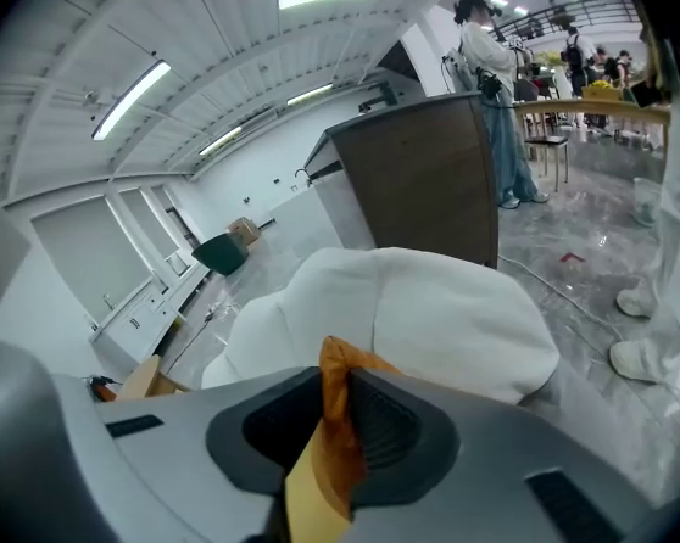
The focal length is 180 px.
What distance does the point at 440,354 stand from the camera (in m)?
0.179

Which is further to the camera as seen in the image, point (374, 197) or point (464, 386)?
point (374, 197)

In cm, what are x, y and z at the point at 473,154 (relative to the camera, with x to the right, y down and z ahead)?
(37.6, -33.2, 40.3)

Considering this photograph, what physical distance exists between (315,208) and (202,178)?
466.8cm

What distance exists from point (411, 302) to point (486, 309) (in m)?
0.087

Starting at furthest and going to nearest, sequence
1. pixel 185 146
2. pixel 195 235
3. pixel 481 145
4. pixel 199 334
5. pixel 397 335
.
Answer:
pixel 195 235
pixel 185 146
pixel 199 334
pixel 481 145
pixel 397 335

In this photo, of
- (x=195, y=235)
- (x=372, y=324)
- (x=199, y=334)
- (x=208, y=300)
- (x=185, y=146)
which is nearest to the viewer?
(x=372, y=324)

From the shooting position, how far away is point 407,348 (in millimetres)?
212

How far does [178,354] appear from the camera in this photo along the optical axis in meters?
1.487

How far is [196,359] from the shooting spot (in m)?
1.295

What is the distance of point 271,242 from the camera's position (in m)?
3.410

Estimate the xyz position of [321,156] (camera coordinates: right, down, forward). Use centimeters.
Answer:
(-5.5, -34.4, 49.8)

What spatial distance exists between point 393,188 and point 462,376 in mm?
400

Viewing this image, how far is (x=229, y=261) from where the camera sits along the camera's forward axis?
291.4 centimetres

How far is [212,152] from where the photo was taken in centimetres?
409.2

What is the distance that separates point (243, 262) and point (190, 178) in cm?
387.8

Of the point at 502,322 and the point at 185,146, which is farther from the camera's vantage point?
the point at 185,146

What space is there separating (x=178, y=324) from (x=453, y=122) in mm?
3359

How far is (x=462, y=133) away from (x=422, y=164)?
0.546ft

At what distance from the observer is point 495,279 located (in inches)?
6.47

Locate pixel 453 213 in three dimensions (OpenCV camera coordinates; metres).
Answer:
(0.332, -0.169, 0.478)

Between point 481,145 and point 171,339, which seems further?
point 171,339

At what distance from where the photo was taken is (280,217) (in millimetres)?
2315
